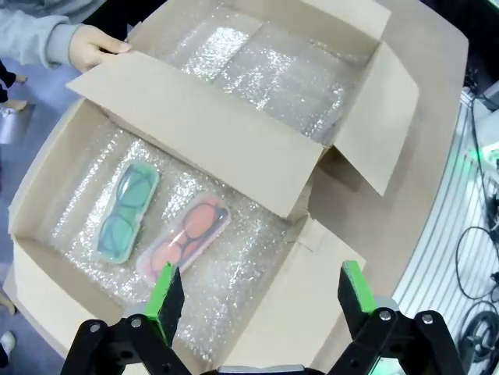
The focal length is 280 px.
Operator: The box seen at <369, 134> is fixed in place; which horizontal direction should the mint-green translucent oblong case seen at <134, 191> be shifted to reach it?
Robot: right
Operator: With the pink case seen at <205, 218> as the reference, is the box seen at <369, 134> to its left or right in the image?
Robot: right
Operator: At a 4 cm opening, is the pink case seen at <205, 218> too wide for the gripper fingers?
Robot: Yes
Operator: Which vertical direction in the image is the box seen at <369, 134> from the mint-green translucent oblong case seen at <134, 191>? Answer up or down.
Robot: up
Operator: quick one: in the image, would the pink case seen at <205, 218> go down or up to get to the box seen at <369, 134>?
Robot: up
